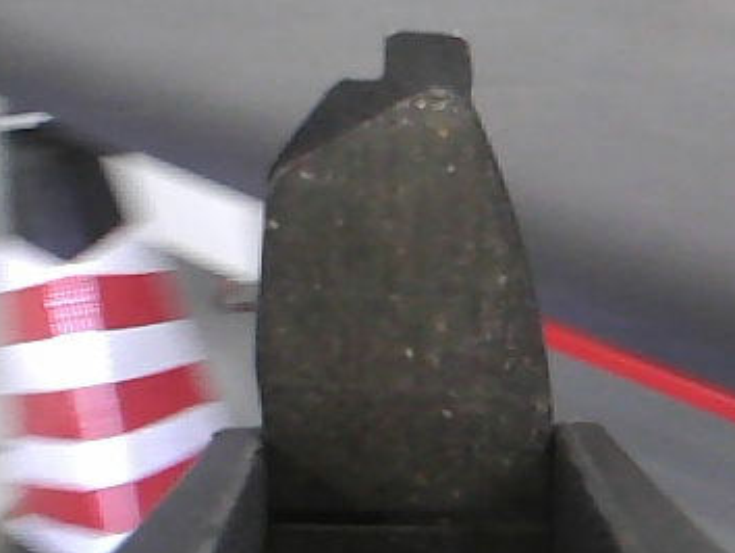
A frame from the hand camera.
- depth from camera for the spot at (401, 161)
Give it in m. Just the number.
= 0.111
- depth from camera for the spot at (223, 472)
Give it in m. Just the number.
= 0.103
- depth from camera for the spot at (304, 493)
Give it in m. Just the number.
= 0.115
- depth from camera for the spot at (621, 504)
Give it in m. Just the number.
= 0.095
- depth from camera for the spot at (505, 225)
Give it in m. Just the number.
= 0.113
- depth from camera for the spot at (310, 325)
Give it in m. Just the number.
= 0.113
